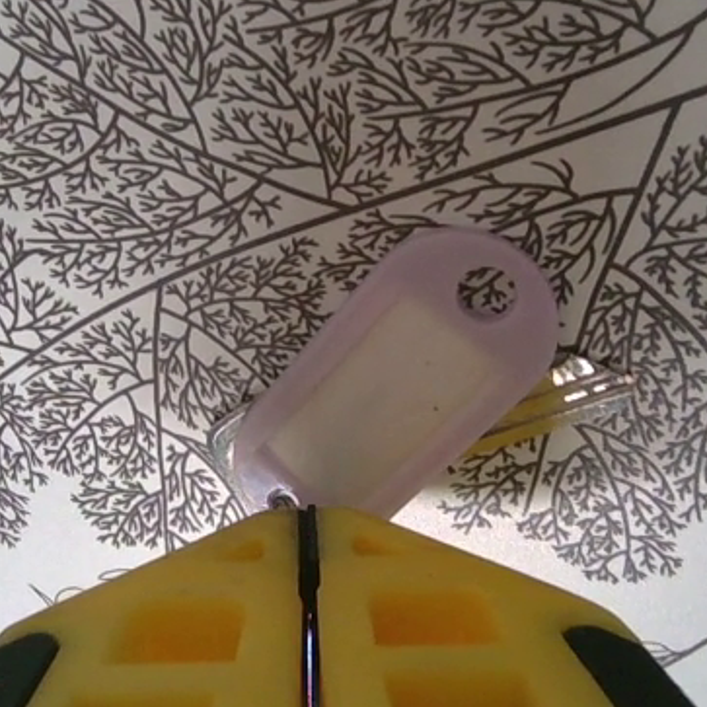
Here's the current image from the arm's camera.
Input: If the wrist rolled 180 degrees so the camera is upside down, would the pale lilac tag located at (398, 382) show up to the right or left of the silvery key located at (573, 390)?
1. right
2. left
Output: 1
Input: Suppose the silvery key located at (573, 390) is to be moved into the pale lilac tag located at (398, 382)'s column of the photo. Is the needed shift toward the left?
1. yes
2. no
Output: 1
